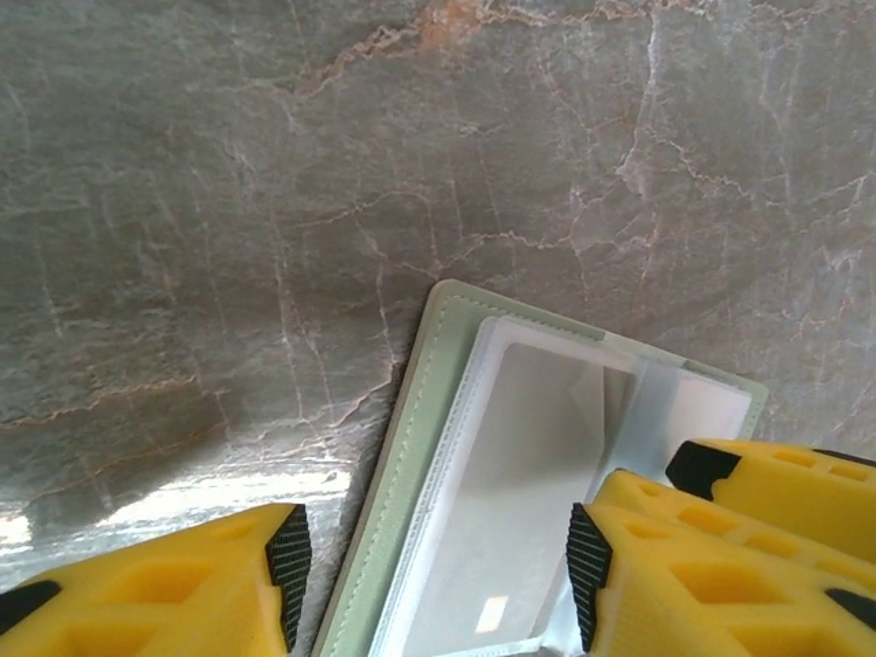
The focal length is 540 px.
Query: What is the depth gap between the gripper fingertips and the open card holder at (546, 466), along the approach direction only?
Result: 1.9 inches
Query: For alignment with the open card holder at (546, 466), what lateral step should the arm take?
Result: right 1.2 inches
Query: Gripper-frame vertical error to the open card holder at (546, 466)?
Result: down 1.1 inches
